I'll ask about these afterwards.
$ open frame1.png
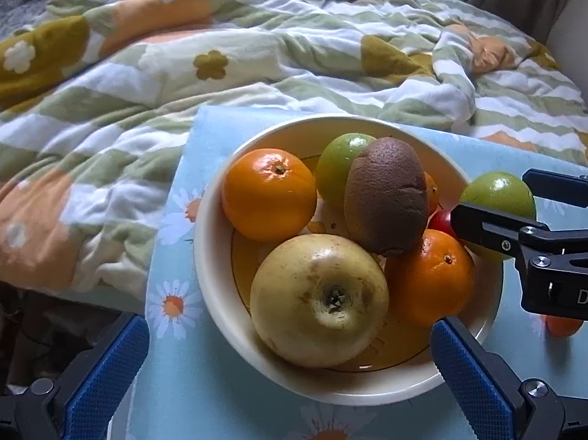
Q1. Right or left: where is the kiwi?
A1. right

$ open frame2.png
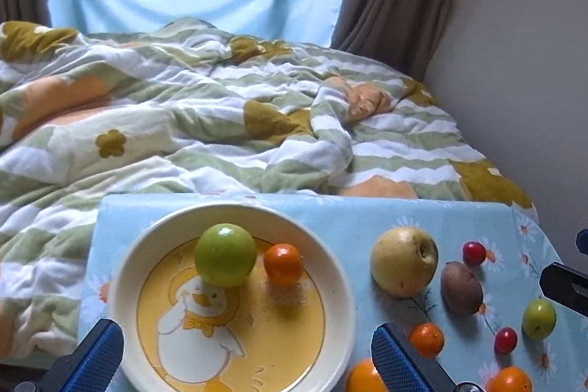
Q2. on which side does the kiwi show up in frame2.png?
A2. right

